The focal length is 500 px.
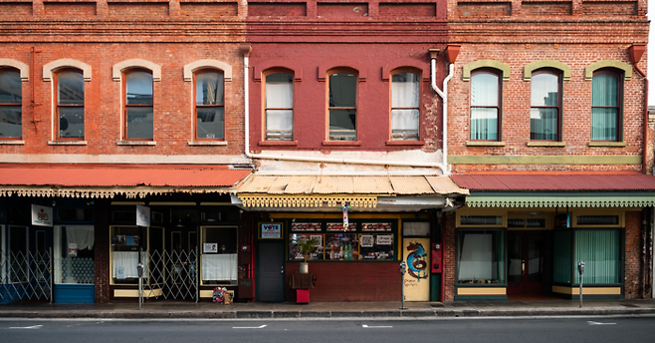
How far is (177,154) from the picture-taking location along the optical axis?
14609 millimetres

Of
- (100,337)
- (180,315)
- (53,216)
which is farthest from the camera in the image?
(53,216)

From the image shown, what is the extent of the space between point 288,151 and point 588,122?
8826 millimetres

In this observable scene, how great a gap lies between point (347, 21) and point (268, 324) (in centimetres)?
867

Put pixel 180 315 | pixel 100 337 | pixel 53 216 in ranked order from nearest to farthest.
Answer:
pixel 100 337 → pixel 180 315 → pixel 53 216

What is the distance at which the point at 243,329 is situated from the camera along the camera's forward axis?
35.8 feet

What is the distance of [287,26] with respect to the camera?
14.6 m

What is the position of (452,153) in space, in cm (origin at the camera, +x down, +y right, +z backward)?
(-54, 364, -1455)

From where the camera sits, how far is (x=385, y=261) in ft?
47.9

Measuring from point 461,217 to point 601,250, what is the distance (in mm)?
4260

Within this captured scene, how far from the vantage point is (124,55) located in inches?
579

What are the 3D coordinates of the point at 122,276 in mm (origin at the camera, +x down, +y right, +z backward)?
(3089, -6018, -14688)

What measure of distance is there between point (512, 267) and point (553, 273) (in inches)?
47.8

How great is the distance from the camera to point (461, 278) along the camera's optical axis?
14547 mm

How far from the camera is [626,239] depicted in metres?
14.6

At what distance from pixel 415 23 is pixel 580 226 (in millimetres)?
7634

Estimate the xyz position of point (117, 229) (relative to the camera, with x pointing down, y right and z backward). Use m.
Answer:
(1.72, -6.20, -14.78)

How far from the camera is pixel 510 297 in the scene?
14.9 meters

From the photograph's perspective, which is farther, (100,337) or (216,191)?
(216,191)

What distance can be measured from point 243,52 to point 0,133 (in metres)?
7.79

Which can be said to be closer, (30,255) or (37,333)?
(37,333)

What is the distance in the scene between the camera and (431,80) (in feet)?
47.7
